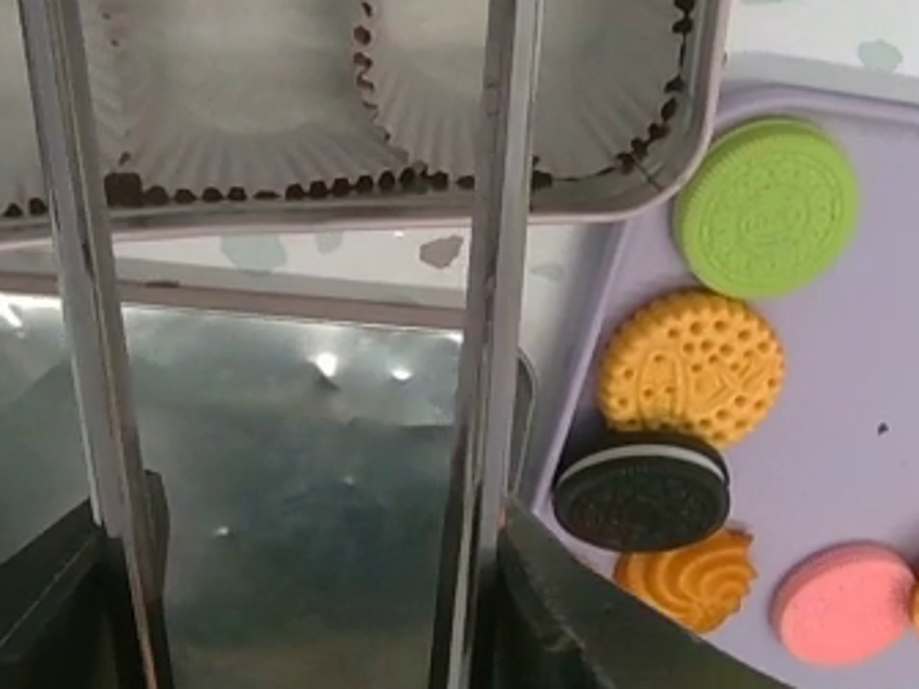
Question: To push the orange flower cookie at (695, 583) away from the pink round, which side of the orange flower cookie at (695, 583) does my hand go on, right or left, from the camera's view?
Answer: right

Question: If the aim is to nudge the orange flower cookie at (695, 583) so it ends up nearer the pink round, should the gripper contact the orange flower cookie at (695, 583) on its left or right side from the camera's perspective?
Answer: left

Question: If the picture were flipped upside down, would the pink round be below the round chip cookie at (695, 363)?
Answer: no

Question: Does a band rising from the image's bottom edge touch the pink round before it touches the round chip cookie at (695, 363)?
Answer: yes

